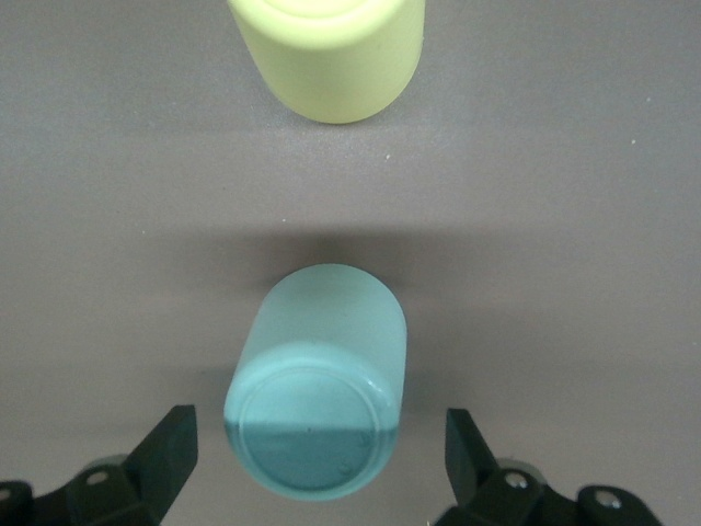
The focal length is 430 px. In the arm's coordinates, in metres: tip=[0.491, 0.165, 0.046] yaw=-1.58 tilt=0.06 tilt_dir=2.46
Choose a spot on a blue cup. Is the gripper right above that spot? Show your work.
Blue cup: pixel (312, 406)
Spot straight below the gripper: (325, 419)
Offset right in the image ≈ 0.000 m
Offset up in the image ≈ 0.021 m
Image right, in the arm's axes = (cos(yaw), sin(yaw)) = (cos(-1.58), sin(-1.58)) = (-0.009, -1.000)
Image up, in the arm's axes = (-sin(yaw), cos(yaw)) = (1.000, -0.009)
Move = offset right × image right + offset up × image up = 0.000 × (-0.009, -1.000) + 0.021 × (1.000, -0.009) = (0.021, 0.000) m
Goal = tip + move = (0.491, 0.165) + (0.021, 0.000) = (0.512, 0.165) m
Distance to move = √(0.021² + 0.000²) = 0.021 m
Lined up (within 0.02 m)? 0.021 ≥ 0.02, so no
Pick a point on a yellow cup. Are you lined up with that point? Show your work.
Yellow cup: pixel (336, 59)
Spot straight below the gripper: (325, 419)
Offset right in the image ≈ 0.009 m
Offset up in the image ≈ 0.125 m
Image right, in the arm's axes = (cos(yaw), sin(yaw)) = (cos(-1.58), sin(-1.58)) = (-0.009, -1.000)
Image up, in the arm's axes = (-sin(yaw), cos(yaw)) = (1.000, -0.009)
Move = offset right × image right + offset up × image up = 0.009 × (-0.009, -1.000) + 0.125 × (1.000, -0.009) = (0.125, -0.010) m
Goal = tip + move = (0.491, 0.165) + (0.125, -0.010) = (0.616, 0.155) m
Distance to move = √(0.125² + (-0.010)²) = 0.125 m
Lined up (within 0.02 m)? 0.125 ≥ 0.02, so no
